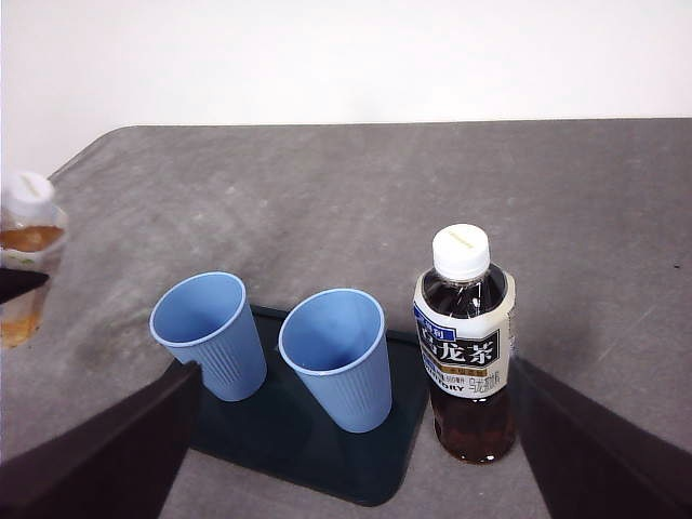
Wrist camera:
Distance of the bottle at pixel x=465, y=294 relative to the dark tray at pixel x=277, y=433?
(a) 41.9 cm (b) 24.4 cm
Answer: b
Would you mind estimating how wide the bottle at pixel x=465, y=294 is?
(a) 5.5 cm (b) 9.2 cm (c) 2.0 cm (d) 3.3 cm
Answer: a
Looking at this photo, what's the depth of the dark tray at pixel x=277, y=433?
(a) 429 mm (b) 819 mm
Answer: a
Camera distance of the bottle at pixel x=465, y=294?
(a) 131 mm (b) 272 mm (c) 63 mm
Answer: b
